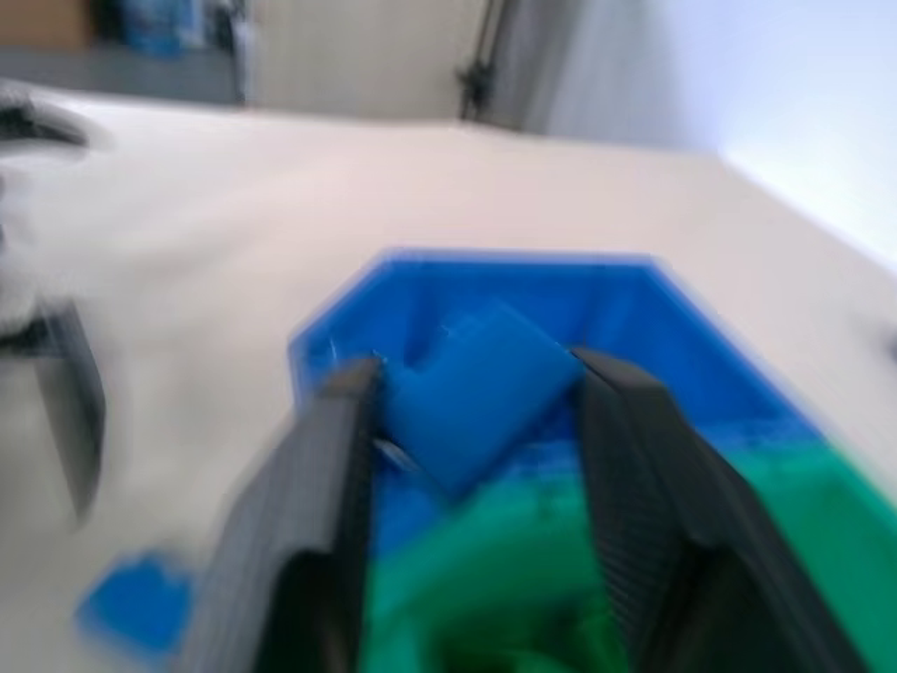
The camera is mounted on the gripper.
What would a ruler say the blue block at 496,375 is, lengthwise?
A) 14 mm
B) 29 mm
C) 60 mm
B) 29 mm

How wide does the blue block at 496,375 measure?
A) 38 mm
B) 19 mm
B) 19 mm

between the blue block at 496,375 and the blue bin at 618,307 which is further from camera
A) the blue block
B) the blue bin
B) the blue bin

